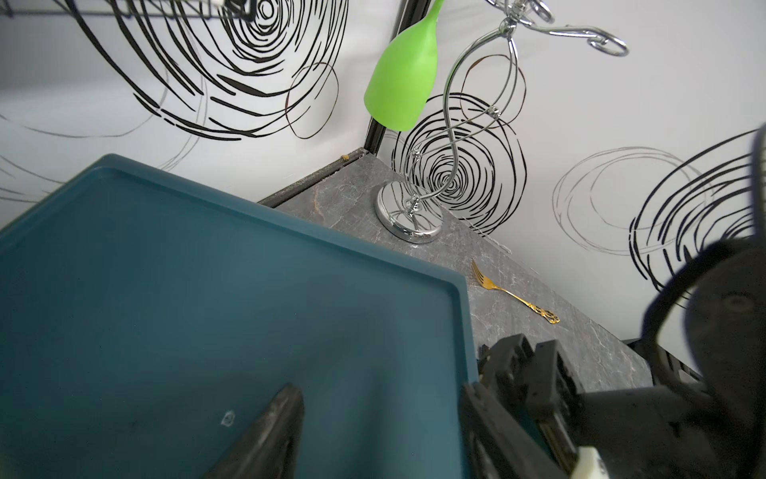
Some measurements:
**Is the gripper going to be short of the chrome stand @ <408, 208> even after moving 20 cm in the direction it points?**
yes

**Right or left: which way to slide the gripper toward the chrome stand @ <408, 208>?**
right

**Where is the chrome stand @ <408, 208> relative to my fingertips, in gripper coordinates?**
right: 5.5 cm / down: 9.4 cm / forward: 43.5 cm

